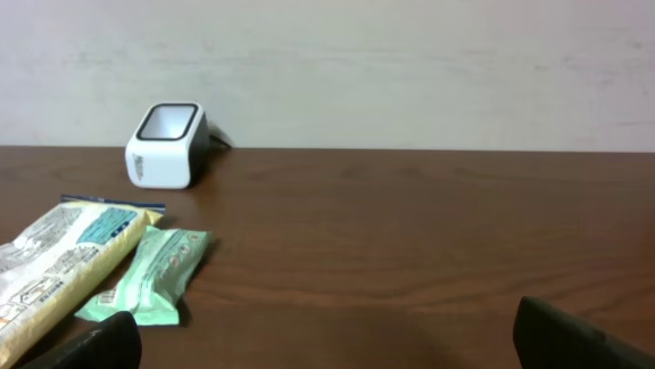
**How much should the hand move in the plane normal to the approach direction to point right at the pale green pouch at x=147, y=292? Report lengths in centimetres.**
Left: 13.2 centimetres and down: 10.9 centimetres.

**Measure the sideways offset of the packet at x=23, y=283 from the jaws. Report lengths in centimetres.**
Left: 23.5 centimetres.

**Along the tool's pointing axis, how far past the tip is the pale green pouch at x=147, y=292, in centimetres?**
15.7 centimetres.

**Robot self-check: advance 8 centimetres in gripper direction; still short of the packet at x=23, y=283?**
Yes.

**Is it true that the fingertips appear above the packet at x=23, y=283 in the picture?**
No.

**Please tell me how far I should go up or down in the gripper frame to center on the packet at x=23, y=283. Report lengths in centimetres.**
Down: 10.7 centimetres.

